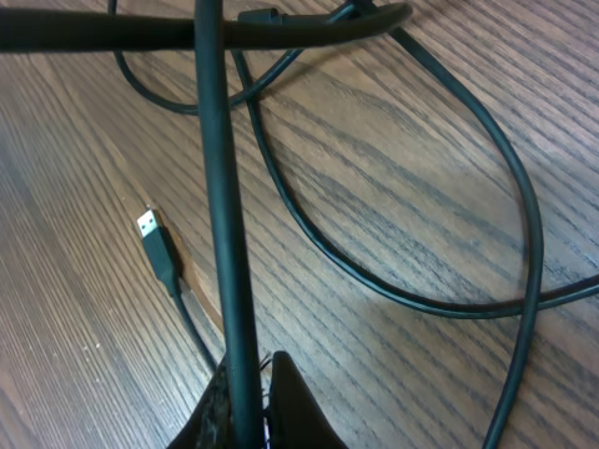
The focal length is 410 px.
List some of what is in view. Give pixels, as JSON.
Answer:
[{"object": "cable", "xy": [219, 225]}]

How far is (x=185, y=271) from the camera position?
20.9cm

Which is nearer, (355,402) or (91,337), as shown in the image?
(355,402)

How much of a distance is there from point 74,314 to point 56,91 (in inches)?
5.89

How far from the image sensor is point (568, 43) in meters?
0.154

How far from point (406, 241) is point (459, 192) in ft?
0.092

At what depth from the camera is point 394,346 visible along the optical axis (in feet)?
0.552

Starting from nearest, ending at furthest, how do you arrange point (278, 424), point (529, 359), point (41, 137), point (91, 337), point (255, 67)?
point (278, 424)
point (529, 359)
point (255, 67)
point (91, 337)
point (41, 137)

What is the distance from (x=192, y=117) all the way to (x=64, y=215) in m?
0.111

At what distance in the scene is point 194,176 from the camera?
212 mm

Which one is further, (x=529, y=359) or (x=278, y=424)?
(x=529, y=359)

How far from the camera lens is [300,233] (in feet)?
0.614

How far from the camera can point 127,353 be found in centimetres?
21.9

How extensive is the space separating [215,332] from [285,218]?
67mm

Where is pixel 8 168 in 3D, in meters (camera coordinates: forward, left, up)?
(0.273, 0.210, 0.040)

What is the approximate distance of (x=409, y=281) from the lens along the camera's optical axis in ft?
0.551

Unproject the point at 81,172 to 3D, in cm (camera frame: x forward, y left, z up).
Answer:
(24.4, 13.7, 3.3)

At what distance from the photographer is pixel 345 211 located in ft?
0.591
